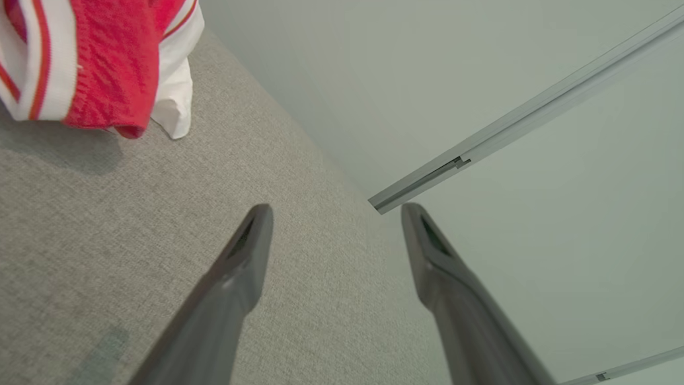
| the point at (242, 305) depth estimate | 0.081 m. |
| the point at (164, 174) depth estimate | 0.198 m. |
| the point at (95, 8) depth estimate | 0.132 m. |
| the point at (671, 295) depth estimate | 0.817 m. |
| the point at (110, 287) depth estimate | 0.147 m. |
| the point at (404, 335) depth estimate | 0.329 m. |
